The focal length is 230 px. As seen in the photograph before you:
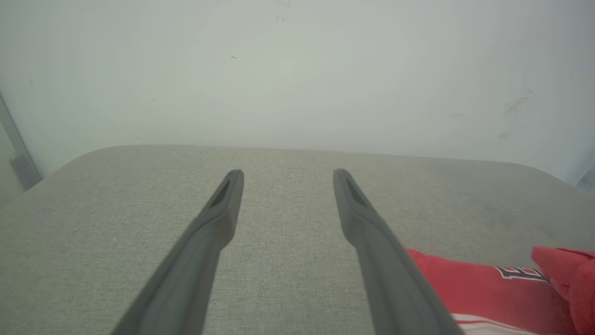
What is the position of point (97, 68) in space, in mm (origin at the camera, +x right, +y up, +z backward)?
(-479, 219, -535)

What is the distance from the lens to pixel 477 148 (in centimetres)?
72.3

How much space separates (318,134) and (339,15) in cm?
29.6

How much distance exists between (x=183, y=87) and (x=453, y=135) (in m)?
0.785

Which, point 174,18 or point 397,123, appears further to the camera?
point 397,123

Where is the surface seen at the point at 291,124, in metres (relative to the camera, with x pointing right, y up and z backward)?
(-0.013, 0.095, -0.638)

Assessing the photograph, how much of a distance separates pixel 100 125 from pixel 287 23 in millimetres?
563

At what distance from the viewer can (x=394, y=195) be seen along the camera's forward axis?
36.4cm

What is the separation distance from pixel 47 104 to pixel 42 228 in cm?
52.1

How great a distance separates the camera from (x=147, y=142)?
25.16 inches

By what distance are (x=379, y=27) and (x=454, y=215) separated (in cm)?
44.8

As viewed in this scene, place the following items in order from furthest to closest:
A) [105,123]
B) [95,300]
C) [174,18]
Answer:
[105,123] → [174,18] → [95,300]

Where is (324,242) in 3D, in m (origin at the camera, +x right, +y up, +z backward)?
(0.033, -0.099, -0.270)

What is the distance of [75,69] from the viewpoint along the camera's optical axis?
53.3cm

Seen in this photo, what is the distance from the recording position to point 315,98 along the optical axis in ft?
1.992

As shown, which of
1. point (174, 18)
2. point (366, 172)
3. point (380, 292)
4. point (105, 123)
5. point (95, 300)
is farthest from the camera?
point (105, 123)

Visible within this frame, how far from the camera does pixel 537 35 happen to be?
56.5 cm

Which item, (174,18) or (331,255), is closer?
(331,255)

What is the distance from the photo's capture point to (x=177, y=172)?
1.224 feet

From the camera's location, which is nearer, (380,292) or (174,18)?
(380,292)

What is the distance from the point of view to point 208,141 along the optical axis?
0.647m

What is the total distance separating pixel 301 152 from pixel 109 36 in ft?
1.683

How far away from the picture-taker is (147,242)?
25.0cm
